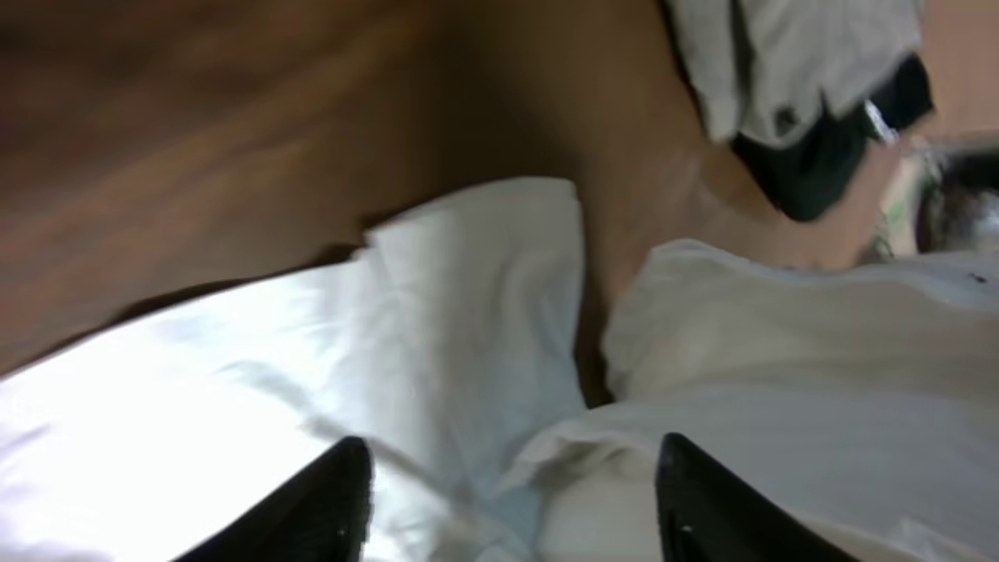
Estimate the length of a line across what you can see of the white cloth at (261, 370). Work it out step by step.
Real size ≈ 24.2 cm
Opposite edges: (20, 371), (572, 369)
Size in the image = √((572 − 20)² + (371 − 369)²) = 552 px
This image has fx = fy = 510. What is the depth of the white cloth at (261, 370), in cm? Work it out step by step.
Depth = focal length × real size ÷ size in the image = 510 × 24.2 ÷ 552 = 22.4 cm
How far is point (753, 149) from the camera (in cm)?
37.0
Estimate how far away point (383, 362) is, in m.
0.229
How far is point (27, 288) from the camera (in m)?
0.155
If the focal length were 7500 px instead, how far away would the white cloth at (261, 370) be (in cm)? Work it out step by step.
Depth = focal length × real size ÷ size in the image = 7500 × 24.2 ÷ 552 = 328.8 cm
